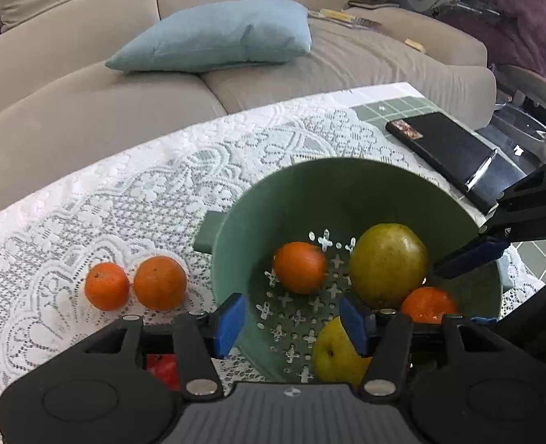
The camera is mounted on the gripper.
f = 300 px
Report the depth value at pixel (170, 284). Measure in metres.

0.230 metres

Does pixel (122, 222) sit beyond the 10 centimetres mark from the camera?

Yes

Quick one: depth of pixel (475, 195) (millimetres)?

318 millimetres

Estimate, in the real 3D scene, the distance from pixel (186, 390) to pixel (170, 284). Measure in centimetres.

18.4 centimetres

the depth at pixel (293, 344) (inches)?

8.8 inches

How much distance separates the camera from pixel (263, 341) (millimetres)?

221 millimetres

